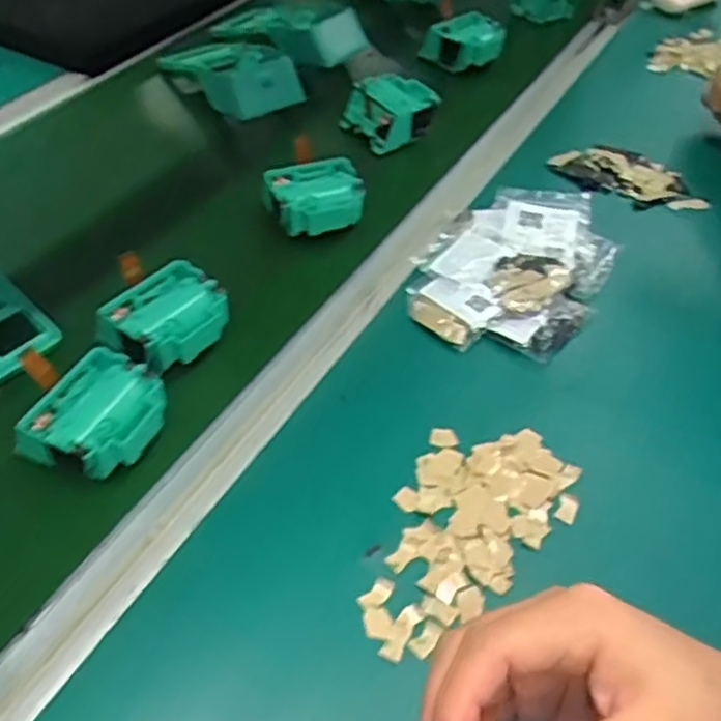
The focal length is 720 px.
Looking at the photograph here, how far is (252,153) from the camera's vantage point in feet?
2.435

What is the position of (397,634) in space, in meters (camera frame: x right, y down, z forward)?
(0.020, 0.147, 0.388)

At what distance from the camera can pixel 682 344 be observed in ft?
2.081

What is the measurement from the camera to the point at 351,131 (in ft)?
2.369

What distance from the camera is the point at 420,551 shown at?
421 millimetres

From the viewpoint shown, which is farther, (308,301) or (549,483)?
(308,301)

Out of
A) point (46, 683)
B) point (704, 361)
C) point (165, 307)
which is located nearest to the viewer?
point (46, 683)

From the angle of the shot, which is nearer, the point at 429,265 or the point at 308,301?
the point at 429,265

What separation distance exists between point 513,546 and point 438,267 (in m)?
0.238

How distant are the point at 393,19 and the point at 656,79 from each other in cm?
32.0

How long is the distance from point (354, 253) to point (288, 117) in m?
0.205

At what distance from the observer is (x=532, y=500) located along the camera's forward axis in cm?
44.8

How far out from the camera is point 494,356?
0.524 metres

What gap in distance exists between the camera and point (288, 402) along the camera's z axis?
0.498 metres

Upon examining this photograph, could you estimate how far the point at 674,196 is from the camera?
66.5cm

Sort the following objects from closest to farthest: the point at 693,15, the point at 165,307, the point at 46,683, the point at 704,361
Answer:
the point at 46,683
the point at 165,307
the point at 704,361
the point at 693,15

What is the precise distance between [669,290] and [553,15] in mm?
448

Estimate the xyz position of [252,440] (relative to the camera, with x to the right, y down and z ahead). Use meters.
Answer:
(-0.071, 0.053, 0.474)

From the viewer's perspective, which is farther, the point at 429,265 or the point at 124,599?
the point at 429,265

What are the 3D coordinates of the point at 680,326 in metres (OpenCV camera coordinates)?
(0.274, -0.029, 0.620)

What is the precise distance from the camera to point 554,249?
0.590m

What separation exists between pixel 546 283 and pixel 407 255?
11.2cm

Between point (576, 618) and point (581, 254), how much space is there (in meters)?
0.390
